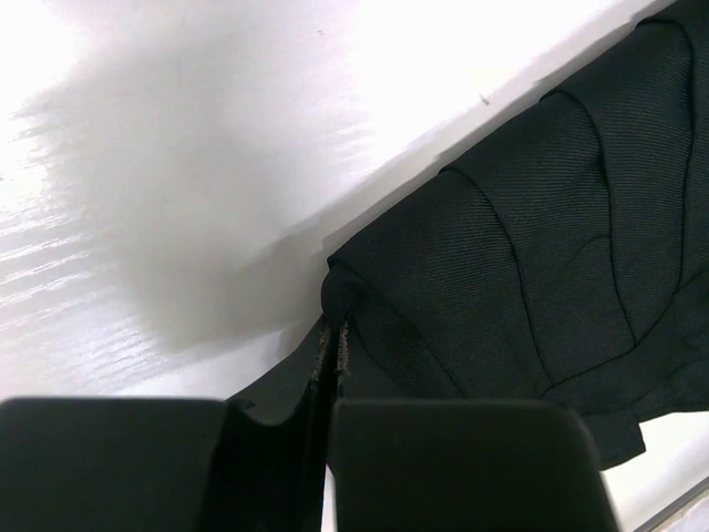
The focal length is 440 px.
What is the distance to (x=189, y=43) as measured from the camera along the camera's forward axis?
106mm

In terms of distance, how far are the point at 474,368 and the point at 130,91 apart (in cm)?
15.6

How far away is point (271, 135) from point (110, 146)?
0.041 m

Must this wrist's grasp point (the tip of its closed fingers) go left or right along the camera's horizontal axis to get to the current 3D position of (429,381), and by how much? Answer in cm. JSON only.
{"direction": "right", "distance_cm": 3.5}

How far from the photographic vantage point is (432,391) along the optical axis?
173 mm

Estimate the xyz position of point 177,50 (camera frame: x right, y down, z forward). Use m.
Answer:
(-0.043, -0.054, 0.105)

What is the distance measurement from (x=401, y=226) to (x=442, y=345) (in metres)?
0.052

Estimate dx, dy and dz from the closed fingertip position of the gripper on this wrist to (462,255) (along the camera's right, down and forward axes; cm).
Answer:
(4.4, -2.2, 0.2)

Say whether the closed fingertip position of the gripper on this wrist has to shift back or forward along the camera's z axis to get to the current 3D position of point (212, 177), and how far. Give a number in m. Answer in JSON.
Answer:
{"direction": "back", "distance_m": 0.029}

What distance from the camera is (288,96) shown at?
0.395 feet

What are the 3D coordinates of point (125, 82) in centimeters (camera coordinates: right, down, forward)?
(-5.5, -4.5, 10.4)

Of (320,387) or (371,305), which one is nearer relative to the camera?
(320,387)

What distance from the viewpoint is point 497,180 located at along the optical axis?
14.7 centimetres

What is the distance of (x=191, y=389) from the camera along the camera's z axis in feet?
0.474

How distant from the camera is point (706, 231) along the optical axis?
0.204 meters

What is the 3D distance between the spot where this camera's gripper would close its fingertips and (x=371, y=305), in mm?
13

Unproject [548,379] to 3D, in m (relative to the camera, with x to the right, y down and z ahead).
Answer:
(0.096, 0.054, 0.215)

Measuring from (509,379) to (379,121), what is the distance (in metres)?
0.132

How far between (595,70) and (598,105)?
0.014 m

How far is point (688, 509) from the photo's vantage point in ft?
1.331

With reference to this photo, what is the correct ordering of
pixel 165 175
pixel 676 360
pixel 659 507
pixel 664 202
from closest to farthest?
1. pixel 165 175
2. pixel 664 202
3. pixel 676 360
4. pixel 659 507

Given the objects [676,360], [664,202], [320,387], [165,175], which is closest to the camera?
[320,387]

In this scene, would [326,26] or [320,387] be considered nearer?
[320,387]

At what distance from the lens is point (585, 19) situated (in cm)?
14.9

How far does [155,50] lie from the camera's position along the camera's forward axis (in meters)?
0.104

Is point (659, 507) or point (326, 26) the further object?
point (659, 507)
